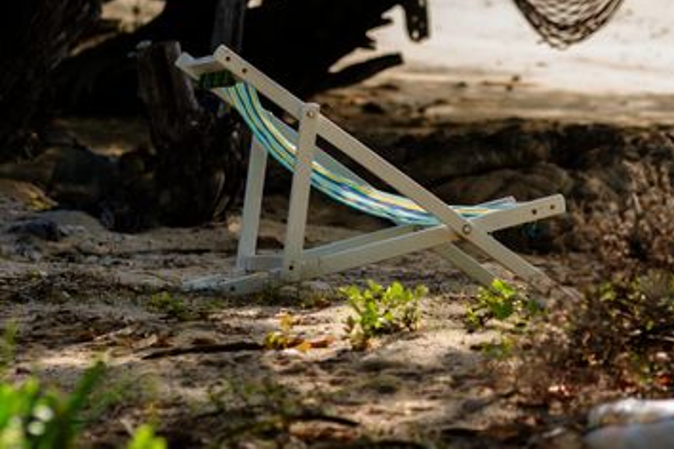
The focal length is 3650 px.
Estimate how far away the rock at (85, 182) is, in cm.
1605.6
